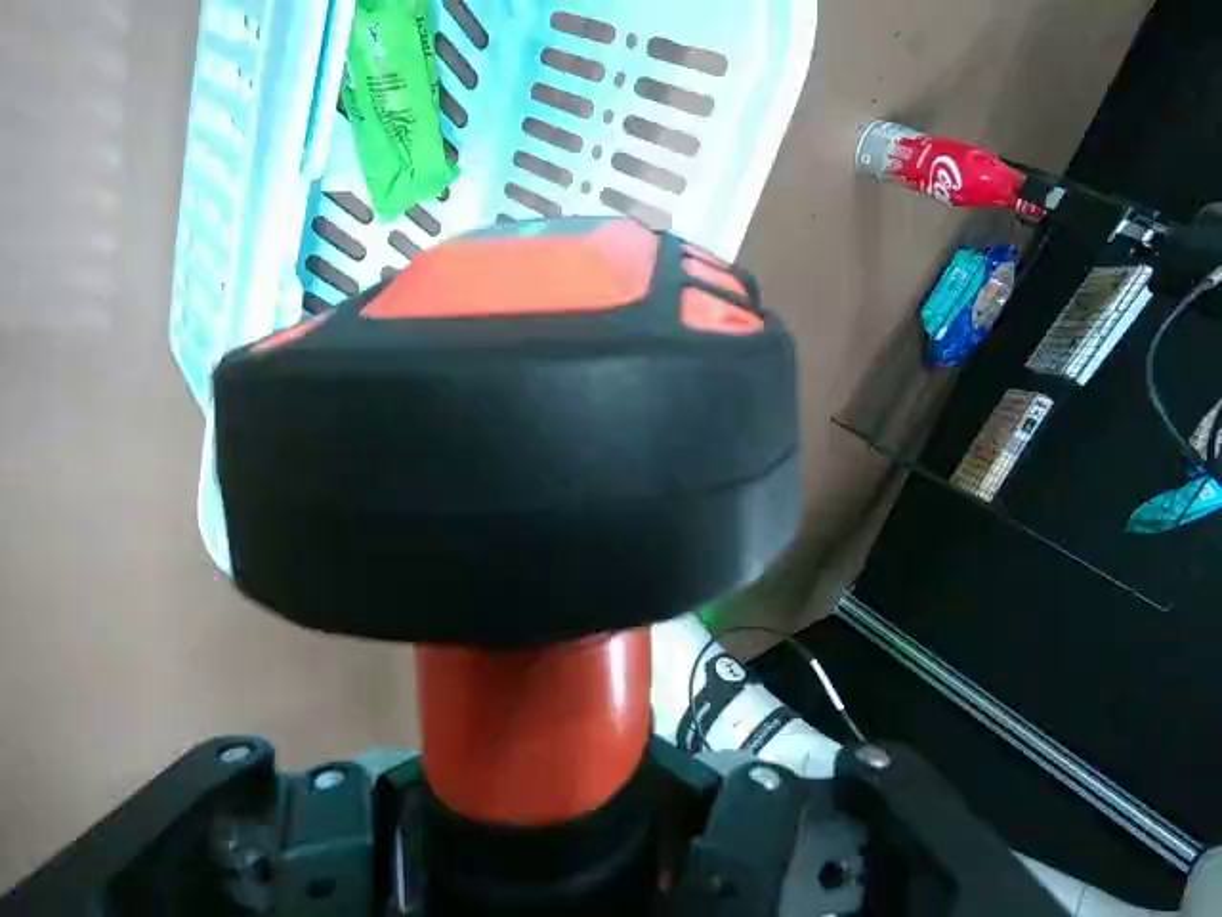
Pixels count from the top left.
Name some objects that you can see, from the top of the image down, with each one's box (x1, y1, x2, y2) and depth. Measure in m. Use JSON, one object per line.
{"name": "green snack packet", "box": [342, 0, 456, 218], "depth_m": 0.386}
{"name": "light blue plastic basket", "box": [170, 0, 817, 569], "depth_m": 0.396}
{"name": "red soda can", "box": [855, 120, 1044, 218], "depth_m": 0.680}
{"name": "blue snack packet", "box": [920, 245, 1018, 367], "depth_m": 1.007}
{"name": "blue snack packet", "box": [1125, 401, 1222, 535], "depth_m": 0.931}

